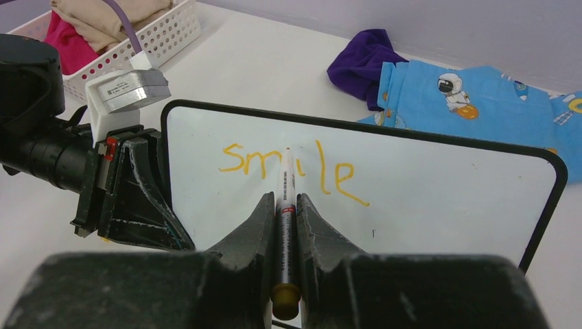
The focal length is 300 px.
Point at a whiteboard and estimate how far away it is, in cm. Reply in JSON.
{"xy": [417, 192], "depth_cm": 21.5}
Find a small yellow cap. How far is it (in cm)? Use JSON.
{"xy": [285, 295], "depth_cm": 8.9}
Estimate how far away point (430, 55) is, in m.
0.56
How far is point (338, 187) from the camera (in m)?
0.23
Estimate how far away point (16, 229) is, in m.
0.39
